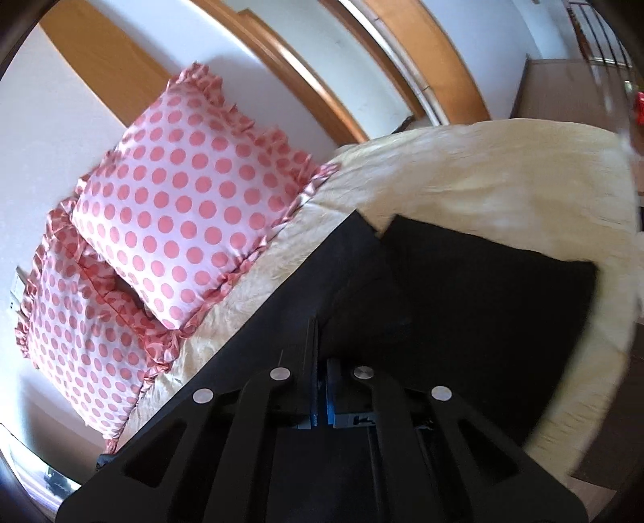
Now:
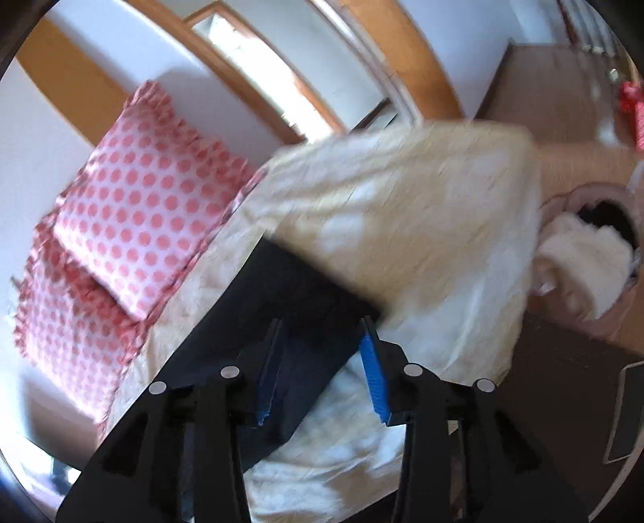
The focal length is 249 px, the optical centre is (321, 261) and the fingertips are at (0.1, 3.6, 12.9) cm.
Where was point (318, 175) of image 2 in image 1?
[433, 162]
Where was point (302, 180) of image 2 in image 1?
[413, 167]
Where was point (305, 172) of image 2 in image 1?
[410, 160]
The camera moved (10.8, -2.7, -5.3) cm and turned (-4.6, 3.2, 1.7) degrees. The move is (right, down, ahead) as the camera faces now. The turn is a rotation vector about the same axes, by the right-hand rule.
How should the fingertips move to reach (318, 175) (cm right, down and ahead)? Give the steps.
Same point in image 1: (433, 162)
Lens distortion: too large to triangulate
Depth ≈ 28.0 cm
Right of the camera ≈ -0.4 cm
Down from the camera ≈ -10.1 cm
Offset = (right, down, depth) − fingertips = (-0.4, -10.1, 28.0) − (0.1, 3.6, 12.9) = (-0.5, -13.7, 15.1) cm
If I closed now, would that point be between the fingertips? no
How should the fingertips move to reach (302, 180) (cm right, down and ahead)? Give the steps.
Same point in image 1: (413, 167)
Lens distortion: too large to triangulate
Depth ≈ 30.1 cm
Right of the camera ≈ -2.3 cm
Down from the camera ≈ -10.2 cm
Offset = (right, down, depth) − fingertips = (-2.3, -10.2, 30.1) − (0.1, 3.6, 12.9) = (-2.4, -13.8, 17.2) cm
If I closed now, would that point be between the fingertips? no
